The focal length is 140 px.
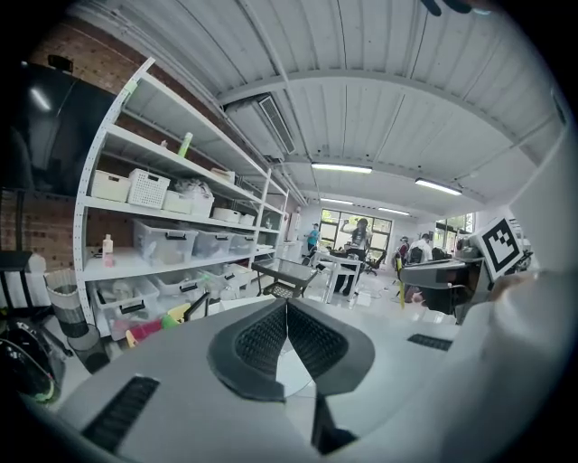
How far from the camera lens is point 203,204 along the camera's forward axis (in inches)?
45.15

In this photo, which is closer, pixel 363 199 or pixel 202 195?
pixel 202 195

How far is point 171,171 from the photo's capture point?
1063 mm

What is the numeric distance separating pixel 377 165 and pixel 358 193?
187.9 centimetres

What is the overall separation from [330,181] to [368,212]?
2.379 meters

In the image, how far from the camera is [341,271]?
2.195 metres

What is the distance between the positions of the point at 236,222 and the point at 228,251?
0.395m

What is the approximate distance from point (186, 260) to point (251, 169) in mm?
1497

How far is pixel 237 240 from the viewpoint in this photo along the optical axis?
168.7 centimetres

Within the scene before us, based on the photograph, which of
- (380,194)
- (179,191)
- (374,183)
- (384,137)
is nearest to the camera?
(179,191)

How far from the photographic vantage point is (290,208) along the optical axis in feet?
17.185

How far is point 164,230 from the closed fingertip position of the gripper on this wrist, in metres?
1.083

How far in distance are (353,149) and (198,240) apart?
9.864 feet

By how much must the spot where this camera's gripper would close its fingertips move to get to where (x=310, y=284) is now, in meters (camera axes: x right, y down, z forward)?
(0.528, 1.080, 2.783)

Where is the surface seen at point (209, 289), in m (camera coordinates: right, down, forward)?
(-0.812, 0.597, 1.271)

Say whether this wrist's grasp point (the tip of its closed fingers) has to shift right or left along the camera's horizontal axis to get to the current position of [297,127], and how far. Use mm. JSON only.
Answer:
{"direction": "right", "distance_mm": 197}

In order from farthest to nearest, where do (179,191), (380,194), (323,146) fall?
1. (380,194)
2. (323,146)
3. (179,191)

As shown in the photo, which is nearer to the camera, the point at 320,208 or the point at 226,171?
the point at 226,171

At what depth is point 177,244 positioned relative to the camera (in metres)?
0.894

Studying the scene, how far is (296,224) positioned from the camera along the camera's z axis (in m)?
5.410

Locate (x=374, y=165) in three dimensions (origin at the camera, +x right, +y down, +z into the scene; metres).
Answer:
(1.892, -1.446, 2.452)

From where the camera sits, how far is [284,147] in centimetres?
241.3

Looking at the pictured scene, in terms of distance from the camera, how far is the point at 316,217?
18.052ft

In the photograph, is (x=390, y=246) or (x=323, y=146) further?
(x=390, y=246)

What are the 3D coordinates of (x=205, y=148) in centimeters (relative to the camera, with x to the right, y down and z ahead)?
(-100.3, -105.5, 139.5)

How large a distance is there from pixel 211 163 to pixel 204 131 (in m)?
0.740

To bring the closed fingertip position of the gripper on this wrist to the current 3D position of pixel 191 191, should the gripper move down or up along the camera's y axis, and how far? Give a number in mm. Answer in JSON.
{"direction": "up", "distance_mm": 427}
